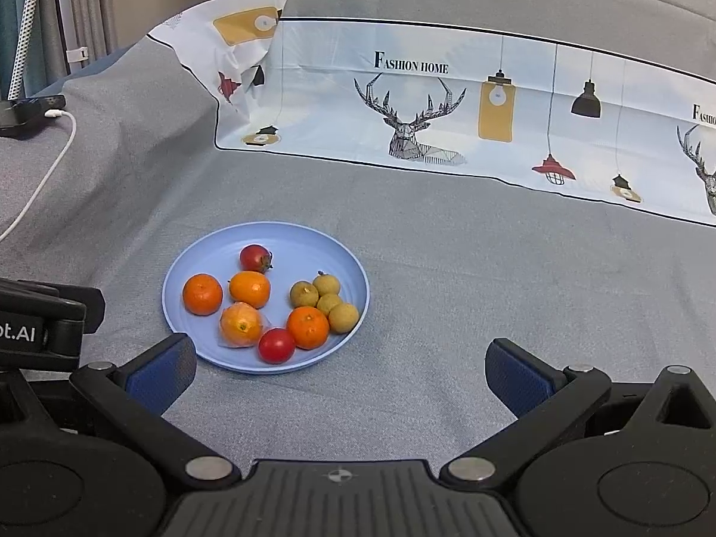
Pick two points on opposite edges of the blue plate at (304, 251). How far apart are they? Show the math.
Actual span ≈ 19.1 cm
Edges: (162, 298), (369, 298)
Span in the image = 369 − 162 = 207 px
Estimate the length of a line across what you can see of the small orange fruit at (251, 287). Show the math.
Actual span ≈ 3.8 cm
Edges: (230, 280), (269, 294)
Span in the image = √((269 − 230)² + (294 − 280)²) = 41 px
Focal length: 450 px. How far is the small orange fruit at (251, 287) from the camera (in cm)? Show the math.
Distance = focal length × actual span / span in the image = 450 × 3.8 / 41 = 41.7 cm
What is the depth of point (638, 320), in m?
0.41
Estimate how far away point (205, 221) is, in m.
0.51
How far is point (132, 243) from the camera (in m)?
0.47
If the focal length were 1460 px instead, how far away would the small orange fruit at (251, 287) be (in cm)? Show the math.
Distance = focal length × actual span / span in the image = 1460 × 3.8 / 41 = 135.3 cm
